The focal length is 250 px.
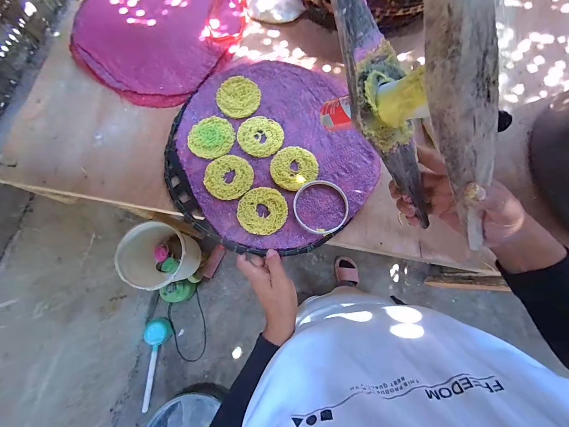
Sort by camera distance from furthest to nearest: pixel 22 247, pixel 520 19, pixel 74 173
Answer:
pixel 22 247, pixel 520 19, pixel 74 173

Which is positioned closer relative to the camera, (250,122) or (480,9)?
(480,9)

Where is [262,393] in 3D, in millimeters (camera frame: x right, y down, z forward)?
(-23, 186, 259)

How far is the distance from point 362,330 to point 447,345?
81 millimetres

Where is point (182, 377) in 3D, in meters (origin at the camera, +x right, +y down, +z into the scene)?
(-0.495, 0.793, 1.211)

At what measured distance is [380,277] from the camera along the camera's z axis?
128.6cm

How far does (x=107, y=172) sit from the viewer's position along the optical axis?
1.450 ft

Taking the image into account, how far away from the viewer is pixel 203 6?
514 millimetres

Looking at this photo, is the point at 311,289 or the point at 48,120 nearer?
the point at 48,120

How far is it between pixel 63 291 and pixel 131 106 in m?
0.63

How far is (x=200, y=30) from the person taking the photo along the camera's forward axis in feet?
1.63

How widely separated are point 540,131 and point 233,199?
0.55m

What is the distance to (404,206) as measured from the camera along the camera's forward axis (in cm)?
27.8

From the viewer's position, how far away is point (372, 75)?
0.20 m

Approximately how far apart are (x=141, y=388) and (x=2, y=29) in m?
1.45

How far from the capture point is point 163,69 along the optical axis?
18.70 inches

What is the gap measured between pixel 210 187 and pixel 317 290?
1012 millimetres

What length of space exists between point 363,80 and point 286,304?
28.5cm

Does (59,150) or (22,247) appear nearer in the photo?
(59,150)

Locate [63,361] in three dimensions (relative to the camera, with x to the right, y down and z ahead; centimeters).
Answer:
(-73.2, 48.9, 82.7)

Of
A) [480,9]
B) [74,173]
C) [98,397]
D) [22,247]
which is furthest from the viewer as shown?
[98,397]

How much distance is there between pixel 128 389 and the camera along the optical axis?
1.17 meters

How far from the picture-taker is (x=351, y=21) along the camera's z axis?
0.619 feet
